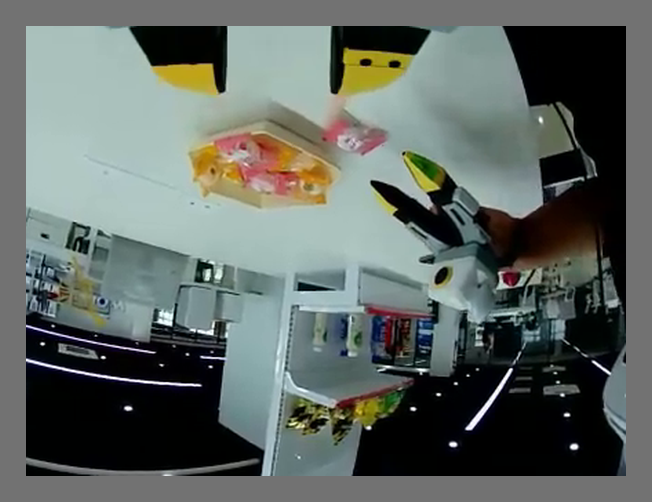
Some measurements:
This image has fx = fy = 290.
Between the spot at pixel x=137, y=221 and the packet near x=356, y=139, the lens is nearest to the packet near x=356, y=139.
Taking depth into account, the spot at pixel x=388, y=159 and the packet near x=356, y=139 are 86 mm apart.
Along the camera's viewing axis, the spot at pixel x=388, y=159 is 383 mm out.
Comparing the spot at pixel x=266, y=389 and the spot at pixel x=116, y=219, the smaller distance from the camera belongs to the spot at pixel x=116, y=219.
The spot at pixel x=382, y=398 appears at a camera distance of 1261 mm.
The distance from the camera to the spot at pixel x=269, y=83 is 251 mm.
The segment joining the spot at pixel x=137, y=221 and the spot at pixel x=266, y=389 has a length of 2651 mm.
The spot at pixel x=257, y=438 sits 2771 mm from the camera.
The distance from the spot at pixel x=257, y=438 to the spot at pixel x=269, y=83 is 3490 mm.
